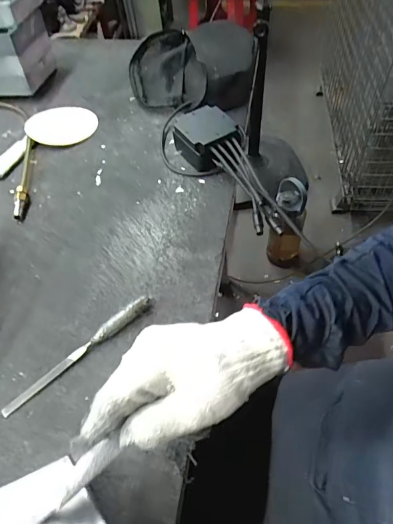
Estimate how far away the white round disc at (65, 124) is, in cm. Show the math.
Endpoints: (23, 128), (98, 122)
Actual span ~ 12.5 cm
Span in the image = sqrt((98 - 23)**2 + (128 - 122)**2) = 75 px
Focal length ~ 390 px
Distance from the camera = focal length * actual span / span in the image = 390 * 12.5 / 75 = 65.0 cm
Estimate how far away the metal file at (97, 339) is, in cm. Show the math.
Endpoints: (0, 414), (150, 297)
Actual span ~ 19.2 cm
Span in the image = sqrt((150 - 0)**2 + (414 - 297)**2) = 190 px
Distance from the camera = focal length * actual span / span in the image = 390 * 19.2 / 190 = 39.4 cm
